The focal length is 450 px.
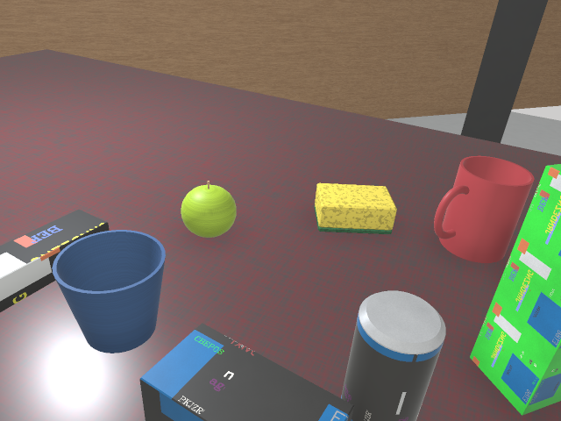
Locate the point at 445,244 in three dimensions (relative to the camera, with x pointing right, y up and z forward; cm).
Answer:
(21.5, -4.4, 58.0)

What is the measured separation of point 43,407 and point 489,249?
0.49 metres

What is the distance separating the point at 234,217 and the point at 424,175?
0.38 metres

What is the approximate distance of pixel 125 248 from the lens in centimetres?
43.1

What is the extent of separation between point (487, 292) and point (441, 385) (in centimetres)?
16.1

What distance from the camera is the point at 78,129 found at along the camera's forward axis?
84.6cm

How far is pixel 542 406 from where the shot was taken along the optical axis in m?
0.38

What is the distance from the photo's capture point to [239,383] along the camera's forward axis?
11.73 inches

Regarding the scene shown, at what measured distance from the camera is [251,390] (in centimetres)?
29.4

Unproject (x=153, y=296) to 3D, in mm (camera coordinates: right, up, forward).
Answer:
(-109, -75, 391)

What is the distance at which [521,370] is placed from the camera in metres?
0.37

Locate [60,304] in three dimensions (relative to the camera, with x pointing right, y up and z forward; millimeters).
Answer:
(-218, -93, 450)

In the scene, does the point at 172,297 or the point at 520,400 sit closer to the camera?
the point at 520,400

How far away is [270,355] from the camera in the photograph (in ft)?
1.35

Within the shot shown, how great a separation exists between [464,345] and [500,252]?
0.560 feet

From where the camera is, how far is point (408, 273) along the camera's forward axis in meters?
0.53

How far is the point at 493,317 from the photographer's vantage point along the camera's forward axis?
0.39m

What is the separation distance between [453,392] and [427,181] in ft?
1.42

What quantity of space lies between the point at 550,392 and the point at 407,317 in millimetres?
195
